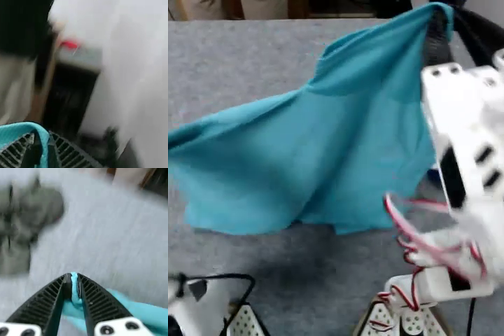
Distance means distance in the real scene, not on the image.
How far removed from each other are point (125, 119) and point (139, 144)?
283 millimetres

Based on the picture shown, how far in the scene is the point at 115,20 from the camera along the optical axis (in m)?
1.41

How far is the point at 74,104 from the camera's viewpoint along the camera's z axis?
1471 millimetres

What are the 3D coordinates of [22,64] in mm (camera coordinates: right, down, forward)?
(-195, -62, 750)

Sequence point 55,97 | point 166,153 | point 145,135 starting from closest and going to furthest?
point 166,153 → point 145,135 → point 55,97

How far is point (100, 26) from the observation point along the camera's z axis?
1.43 meters

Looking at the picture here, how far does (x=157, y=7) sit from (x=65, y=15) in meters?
0.50

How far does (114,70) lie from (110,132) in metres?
0.41

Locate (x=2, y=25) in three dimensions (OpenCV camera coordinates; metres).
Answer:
(-0.228, -0.165, 0.671)

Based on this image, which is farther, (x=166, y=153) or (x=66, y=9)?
(x=66, y=9)

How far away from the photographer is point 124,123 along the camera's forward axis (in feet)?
5.27

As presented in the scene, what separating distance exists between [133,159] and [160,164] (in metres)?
0.16

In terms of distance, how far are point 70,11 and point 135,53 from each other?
1.465ft

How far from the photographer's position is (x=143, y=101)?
138.1 centimetres

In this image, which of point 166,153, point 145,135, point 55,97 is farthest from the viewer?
point 55,97

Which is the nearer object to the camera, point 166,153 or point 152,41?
point 166,153

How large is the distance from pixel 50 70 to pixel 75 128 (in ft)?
1.69

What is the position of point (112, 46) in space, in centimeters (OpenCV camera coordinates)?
(16.5, -21.6, 146.1)

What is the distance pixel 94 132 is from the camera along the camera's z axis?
5.484ft

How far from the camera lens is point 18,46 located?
0.71 metres

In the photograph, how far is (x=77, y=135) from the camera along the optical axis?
161.1 cm

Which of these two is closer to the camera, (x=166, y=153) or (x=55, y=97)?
(x=166, y=153)

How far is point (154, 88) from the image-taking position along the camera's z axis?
130.8 centimetres
